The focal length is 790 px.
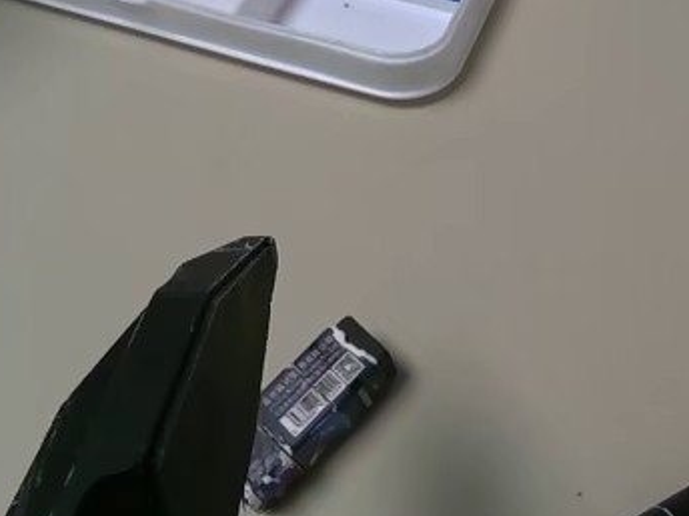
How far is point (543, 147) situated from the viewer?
0.204 metres

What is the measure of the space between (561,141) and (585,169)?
11 millimetres

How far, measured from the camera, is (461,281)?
19.1 centimetres

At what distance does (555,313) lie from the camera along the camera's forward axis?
0.183 metres

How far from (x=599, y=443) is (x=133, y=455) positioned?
11.6 centimetres

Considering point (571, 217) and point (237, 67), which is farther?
point (237, 67)

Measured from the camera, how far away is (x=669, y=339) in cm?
17.5

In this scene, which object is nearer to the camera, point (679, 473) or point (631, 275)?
point (679, 473)

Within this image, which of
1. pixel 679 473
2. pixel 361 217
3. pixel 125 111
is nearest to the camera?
pixel 679 473

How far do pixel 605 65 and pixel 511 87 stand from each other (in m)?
0.028

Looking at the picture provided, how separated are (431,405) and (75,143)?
124 millimetres

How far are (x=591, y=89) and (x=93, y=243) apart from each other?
0.139 metres

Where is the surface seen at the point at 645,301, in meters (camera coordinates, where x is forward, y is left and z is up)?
(0.180, -0.071, -0.010)

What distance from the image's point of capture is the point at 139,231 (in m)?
0.211

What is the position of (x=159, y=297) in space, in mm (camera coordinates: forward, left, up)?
(105, 23, -5)

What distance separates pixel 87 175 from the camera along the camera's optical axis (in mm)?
222

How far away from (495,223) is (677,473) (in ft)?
0.237

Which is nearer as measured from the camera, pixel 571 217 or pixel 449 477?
pixel 449 477

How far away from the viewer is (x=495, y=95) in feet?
0.705

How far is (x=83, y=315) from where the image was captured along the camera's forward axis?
202mm

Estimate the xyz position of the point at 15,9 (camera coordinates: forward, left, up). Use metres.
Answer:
(0.257, 0.103, 0.079)

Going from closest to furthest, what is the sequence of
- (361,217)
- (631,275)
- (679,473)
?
(679,473) → (631,275) → (361,217)

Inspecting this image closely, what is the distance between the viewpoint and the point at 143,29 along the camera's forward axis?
238 millimetres
